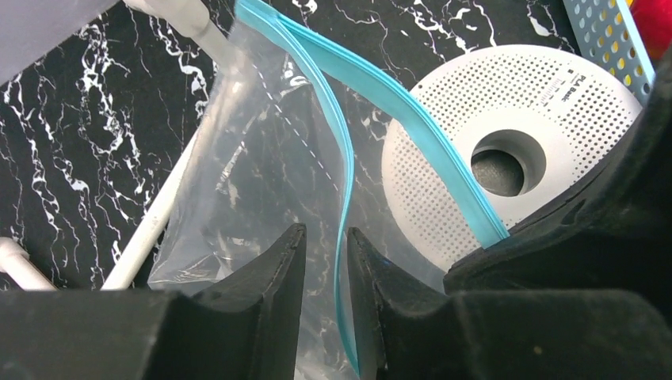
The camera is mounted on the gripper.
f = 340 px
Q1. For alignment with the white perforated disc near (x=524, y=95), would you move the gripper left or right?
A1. Right

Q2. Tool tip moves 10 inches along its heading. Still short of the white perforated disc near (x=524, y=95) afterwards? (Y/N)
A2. N

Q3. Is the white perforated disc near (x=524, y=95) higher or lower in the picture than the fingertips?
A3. Higher

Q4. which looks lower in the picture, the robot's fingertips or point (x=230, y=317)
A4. Point (x=230, y=317)

